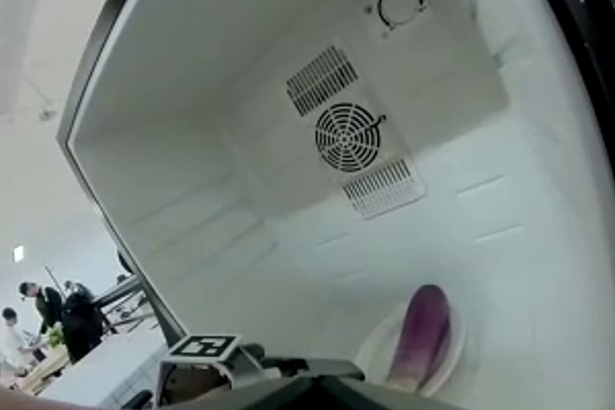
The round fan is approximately 8.1 cm in width.
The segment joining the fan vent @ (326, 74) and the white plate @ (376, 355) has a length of 35.8 cm.
